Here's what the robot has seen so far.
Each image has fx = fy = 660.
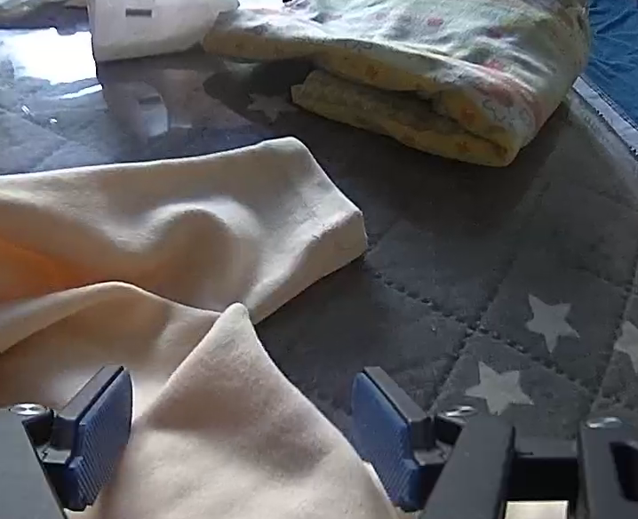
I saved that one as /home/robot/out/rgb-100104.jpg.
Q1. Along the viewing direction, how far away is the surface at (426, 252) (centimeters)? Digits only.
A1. 26.5

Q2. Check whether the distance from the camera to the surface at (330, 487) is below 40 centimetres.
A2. yes

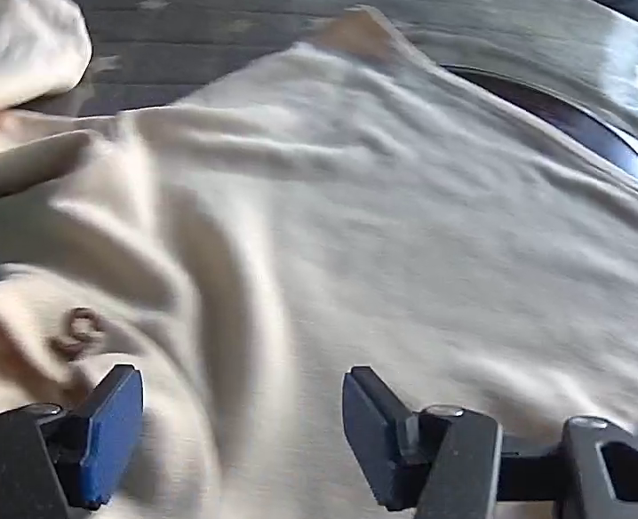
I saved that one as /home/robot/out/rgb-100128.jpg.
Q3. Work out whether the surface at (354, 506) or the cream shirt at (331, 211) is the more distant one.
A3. cream shirt at (331, 211)

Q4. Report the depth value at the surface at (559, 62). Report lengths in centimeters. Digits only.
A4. 46.5

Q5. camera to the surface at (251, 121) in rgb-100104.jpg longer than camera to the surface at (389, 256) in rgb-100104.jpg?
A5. yes

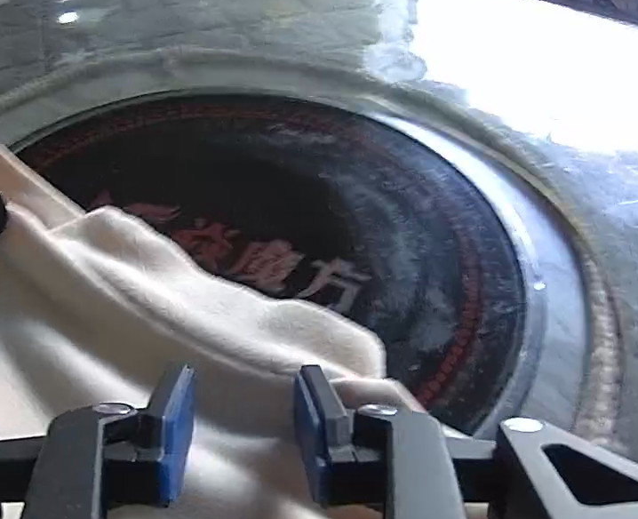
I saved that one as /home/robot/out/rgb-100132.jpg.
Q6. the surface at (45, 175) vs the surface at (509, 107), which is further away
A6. surface at (509, 107)

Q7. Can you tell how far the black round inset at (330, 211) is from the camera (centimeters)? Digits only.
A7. 26.4

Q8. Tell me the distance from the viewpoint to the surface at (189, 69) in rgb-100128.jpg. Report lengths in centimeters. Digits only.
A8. 39.6

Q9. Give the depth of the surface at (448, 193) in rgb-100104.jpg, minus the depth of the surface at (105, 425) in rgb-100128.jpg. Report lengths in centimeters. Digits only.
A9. 18.9

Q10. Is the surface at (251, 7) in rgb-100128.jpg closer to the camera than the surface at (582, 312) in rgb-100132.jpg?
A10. no

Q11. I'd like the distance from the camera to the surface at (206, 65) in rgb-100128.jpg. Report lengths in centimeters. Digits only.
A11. 40.3

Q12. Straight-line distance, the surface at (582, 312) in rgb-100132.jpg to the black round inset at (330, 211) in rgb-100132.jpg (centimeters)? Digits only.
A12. 10.6

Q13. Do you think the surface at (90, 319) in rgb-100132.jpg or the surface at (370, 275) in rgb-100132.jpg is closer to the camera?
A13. surface at (90, 319) in rgb-100132.jpg

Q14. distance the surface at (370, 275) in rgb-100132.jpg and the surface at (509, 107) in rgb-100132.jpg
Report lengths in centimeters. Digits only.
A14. 14.9

